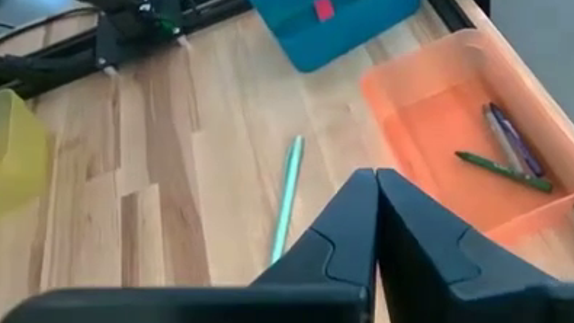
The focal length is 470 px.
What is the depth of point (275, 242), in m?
0.43
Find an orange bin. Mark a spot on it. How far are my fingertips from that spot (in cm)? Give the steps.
Where the fingertips would meet: pixel (380, 187), depth ~ 10.9 cm
Orange bin: pixel (430, 89), depth ~ 48.6 cm
Forward = object depth - fingertip depth = 48.6 - 10.9 = 37.7 cm
Right of the fingertips ~ 8.8 cm
Down from the fingertips ~ -3.6 cm
Total distance = sqrt(forward**2 + right**2 + down**2) = sqrt(37.7**2 + 8.8**2 + (-3.6)**2) = 38.9 cm
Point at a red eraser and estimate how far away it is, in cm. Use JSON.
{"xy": [320, 2], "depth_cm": 61.4}
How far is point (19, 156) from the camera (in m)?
0.52
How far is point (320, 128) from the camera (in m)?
0.50
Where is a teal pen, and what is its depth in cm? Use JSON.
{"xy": [294, 156], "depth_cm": 48.5}
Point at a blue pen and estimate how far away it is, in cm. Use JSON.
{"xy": [515, 137], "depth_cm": 42.9}
